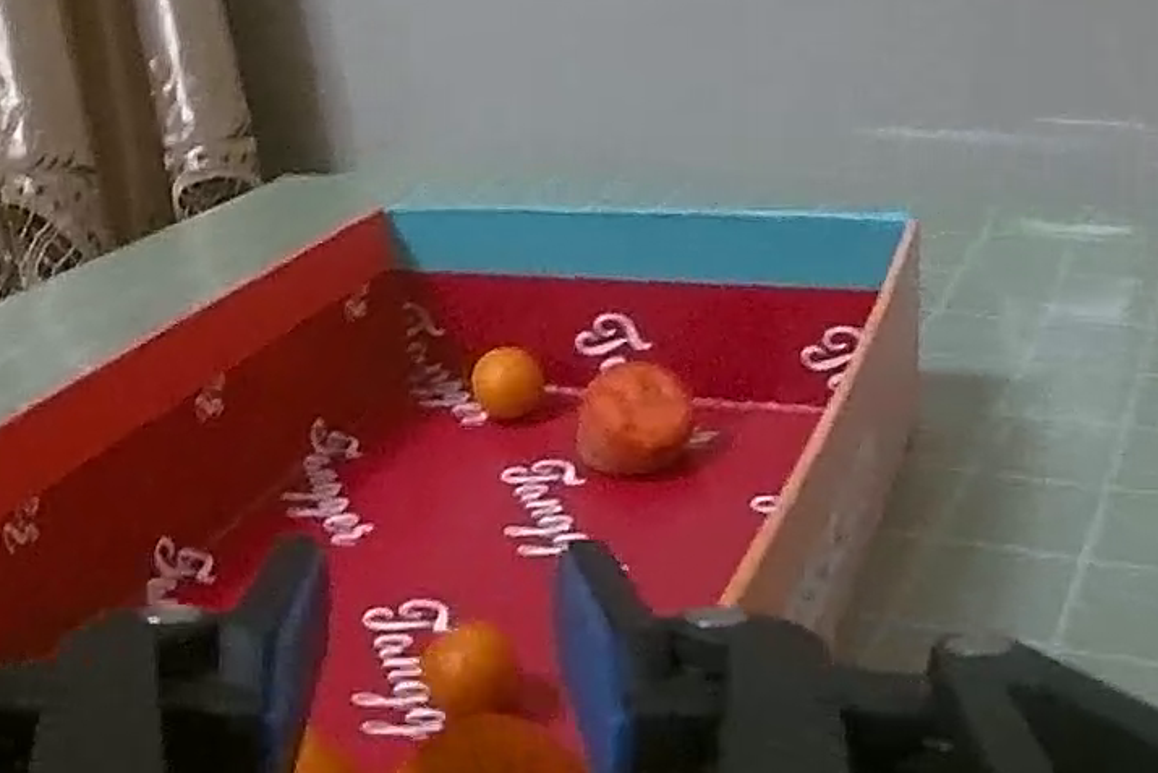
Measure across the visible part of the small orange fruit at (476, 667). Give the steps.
Actual size: about 1.9 cm
Endpoints: (420, 673), (516, 664)
Size in the image = sqrt((516 - 420)^2 + (673 - 664)^2) = 96 px
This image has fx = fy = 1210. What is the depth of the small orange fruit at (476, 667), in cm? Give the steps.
Distance = focal length * actual size / size in the image = 1210 * 1.9 / 96 = 23.9 cm
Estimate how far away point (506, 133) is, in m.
0.678
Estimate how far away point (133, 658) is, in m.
0.087
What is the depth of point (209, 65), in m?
0.726
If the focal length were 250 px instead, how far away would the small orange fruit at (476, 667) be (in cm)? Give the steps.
Distance = focal length * actual size / size in the image = 250 * 1.9 / 96 = 4.9 cm
